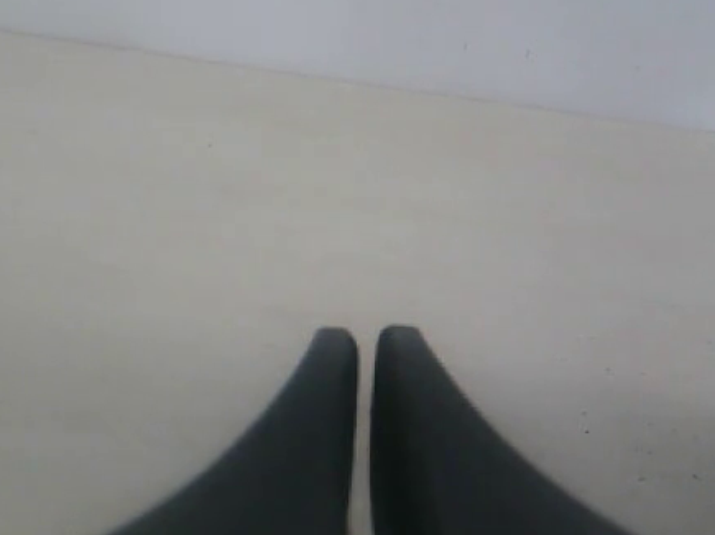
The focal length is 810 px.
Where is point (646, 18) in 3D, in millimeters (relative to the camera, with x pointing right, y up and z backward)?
(226, 194, -617)

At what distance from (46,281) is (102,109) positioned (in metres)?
0.196

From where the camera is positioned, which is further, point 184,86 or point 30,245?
point 184,86

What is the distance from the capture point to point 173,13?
62.2 cm

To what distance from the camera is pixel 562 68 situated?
2.119 ft

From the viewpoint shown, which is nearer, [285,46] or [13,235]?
[13,235]

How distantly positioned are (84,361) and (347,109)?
32.1 cm

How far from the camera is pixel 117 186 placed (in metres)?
0.500

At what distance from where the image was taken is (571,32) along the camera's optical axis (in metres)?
0.626

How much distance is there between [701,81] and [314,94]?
315 millimetres

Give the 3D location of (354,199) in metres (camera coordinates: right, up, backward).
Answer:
(-0.002, 0.045, -0.525)

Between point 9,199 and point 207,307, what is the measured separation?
148mm

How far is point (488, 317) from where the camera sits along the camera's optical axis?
44.6 centimetres

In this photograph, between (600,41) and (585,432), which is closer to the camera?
(585,432)

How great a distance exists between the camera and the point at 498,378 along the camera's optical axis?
1.343 ft

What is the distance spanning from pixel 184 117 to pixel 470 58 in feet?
0.764

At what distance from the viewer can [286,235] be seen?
1.581 feet

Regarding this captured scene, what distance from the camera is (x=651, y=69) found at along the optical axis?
644 millimetres

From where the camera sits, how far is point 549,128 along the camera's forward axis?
0.648 meters

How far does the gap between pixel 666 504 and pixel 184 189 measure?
321mm

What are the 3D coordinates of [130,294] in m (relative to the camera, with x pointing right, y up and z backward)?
(-0.116, -0.013, -0.422)
